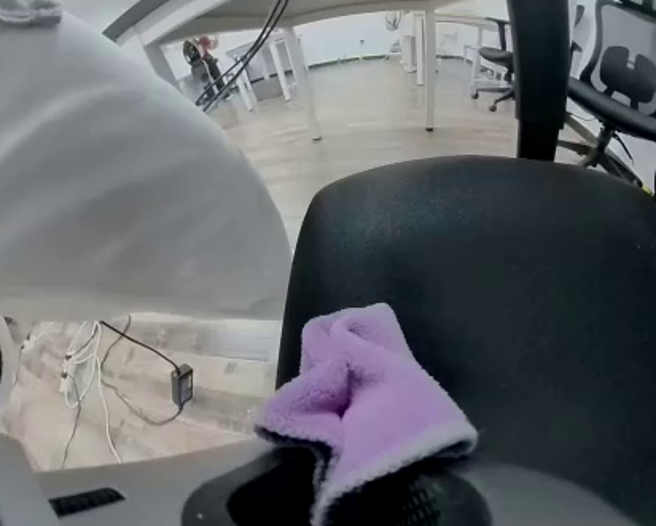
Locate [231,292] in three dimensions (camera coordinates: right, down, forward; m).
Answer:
(-0.133, 0.038, 0.321)

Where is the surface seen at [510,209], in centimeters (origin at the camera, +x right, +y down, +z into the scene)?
(13.3, -4.5, 15.2)

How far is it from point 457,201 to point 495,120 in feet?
6.145

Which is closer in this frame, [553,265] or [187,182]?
[553,265]

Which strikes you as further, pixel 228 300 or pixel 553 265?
pixel 228 300

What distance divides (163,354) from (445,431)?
0.906 meters

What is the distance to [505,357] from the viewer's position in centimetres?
10.0

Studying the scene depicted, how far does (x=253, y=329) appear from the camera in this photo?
672mm

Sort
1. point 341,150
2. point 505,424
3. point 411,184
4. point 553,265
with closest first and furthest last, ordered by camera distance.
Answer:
point 505,424 < point 553,265 < point 411,184 < point 341,150

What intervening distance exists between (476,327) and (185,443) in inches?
29.00

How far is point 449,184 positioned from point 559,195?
3.94 inches

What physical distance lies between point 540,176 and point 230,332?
30.06 inches

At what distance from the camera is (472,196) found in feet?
0.543

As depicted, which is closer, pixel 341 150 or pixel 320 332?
pixel 320 332

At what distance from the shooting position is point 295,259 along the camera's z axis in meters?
0.192

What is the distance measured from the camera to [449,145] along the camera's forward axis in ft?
3.915

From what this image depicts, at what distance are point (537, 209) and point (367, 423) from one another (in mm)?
193

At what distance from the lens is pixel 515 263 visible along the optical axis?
0.422ft

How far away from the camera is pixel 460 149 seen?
1.160 meters

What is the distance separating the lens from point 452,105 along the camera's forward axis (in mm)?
1616

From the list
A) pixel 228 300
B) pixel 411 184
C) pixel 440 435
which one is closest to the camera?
pixel 440 435

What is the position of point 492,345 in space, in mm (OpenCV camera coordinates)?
(88, 41, 106)

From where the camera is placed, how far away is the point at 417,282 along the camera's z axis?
13.8 centimetres
